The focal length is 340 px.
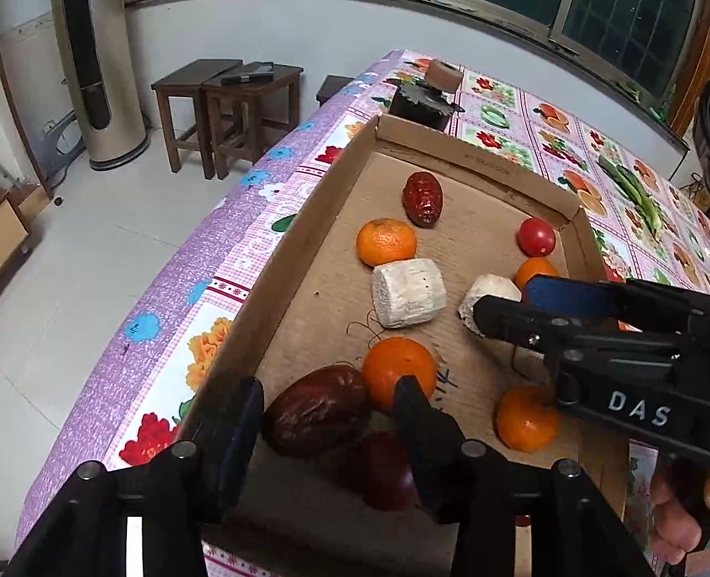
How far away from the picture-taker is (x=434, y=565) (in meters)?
0.11

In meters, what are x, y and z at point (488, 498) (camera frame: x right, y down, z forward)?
(0.030, 0.045, 0.059)

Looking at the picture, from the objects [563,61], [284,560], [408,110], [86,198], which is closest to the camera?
[284,560]

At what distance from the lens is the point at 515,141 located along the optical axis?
0.39 meters

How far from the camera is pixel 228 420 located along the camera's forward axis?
8.8 cm

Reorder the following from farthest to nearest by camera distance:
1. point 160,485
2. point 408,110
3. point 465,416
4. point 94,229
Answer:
point 94,229 → point 408,110 → point 465,416 → point 160,485

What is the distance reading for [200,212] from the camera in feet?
4.10

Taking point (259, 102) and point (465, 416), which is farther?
point (259, 102)

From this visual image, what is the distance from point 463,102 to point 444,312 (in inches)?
15.93

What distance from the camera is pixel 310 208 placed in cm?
17.6

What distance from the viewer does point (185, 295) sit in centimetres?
17.0

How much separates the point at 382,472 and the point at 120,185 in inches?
68.28

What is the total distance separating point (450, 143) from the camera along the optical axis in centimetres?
25.8

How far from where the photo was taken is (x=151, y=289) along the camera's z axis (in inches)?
6.67

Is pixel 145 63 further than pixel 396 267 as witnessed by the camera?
Yes

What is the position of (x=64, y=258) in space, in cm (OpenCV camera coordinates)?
(-118.1, -13.7, 100.1)

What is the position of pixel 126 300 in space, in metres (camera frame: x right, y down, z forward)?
(-0.772, 0.036, 0.955)

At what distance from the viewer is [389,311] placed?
0.16m

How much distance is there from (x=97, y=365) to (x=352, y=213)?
0.614 feet

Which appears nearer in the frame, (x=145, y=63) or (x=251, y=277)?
(x=251, y=277)

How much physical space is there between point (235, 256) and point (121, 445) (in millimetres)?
123

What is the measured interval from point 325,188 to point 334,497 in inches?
6.45

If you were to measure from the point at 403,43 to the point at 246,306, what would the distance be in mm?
1350
